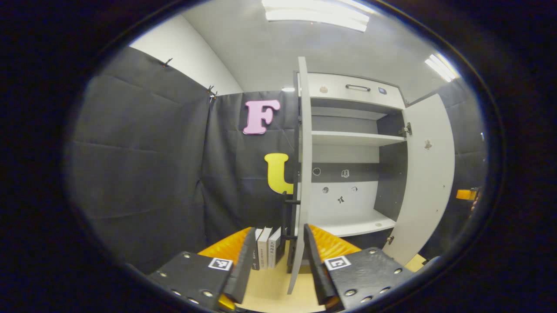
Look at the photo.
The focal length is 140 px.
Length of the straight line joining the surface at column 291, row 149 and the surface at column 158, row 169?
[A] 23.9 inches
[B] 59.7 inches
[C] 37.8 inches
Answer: C
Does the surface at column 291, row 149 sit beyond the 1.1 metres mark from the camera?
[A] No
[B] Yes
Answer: A
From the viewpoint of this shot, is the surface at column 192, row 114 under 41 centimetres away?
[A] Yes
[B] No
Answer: B
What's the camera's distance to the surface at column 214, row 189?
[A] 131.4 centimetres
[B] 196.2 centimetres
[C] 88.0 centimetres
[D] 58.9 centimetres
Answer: C
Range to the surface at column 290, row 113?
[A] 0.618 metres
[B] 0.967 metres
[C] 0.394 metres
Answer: B
